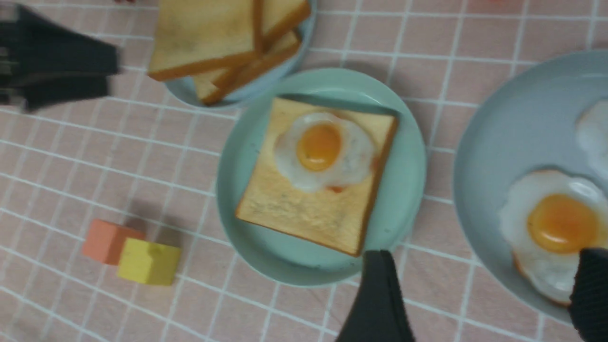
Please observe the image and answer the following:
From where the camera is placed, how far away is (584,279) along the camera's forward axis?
10.4 cm

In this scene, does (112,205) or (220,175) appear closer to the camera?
(220,175)

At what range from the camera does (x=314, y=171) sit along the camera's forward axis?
1.135ft

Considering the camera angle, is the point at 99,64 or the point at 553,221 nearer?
the point at 553,221

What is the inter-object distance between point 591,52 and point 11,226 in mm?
612

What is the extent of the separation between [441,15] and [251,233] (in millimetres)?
251

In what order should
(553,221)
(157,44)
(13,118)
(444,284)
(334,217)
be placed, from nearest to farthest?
(553,221) < (444,284) < (334,217) < (157,44) < (13,118)

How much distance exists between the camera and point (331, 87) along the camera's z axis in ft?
1.268

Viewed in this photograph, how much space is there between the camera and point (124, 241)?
1.334 feet

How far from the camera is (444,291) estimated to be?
0.310 m

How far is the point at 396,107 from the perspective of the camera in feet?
1.146

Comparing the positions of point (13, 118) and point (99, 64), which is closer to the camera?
point (99, 64)

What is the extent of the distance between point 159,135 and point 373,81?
24.1cm

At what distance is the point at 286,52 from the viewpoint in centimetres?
40.8

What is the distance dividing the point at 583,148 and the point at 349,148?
0.162 metres

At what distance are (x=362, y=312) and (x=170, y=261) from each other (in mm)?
346

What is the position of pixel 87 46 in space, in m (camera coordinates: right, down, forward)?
(-0.169, -0.099, 0.325)

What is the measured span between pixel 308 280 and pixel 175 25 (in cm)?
27.3

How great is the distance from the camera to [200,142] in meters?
0.436

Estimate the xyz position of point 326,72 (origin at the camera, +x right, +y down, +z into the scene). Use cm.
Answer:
(1.1, -9.3, 37.8)

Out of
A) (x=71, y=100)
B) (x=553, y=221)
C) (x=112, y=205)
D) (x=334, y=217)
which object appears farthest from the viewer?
(x=112, y=205)

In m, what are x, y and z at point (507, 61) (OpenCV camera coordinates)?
(0.153, -0.093, 0.341)

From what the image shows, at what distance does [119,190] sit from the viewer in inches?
18.23
